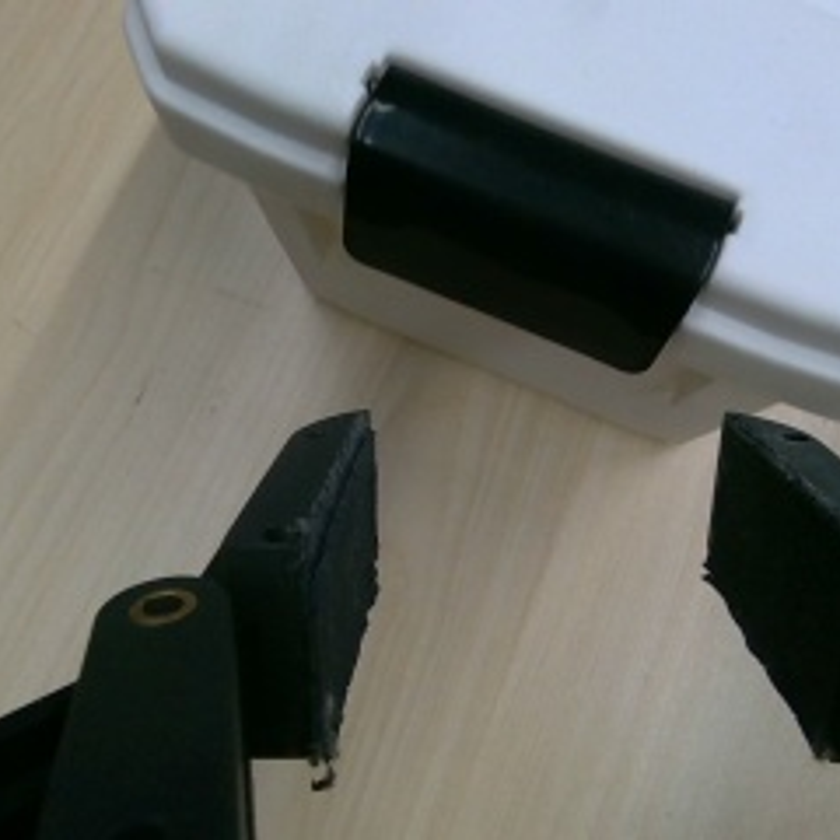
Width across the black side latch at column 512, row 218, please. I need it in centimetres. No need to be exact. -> 4 centimetres
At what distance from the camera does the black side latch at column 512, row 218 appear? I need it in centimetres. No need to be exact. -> 13 centimetres
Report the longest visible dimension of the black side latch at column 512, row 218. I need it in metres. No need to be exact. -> 0.07 metres
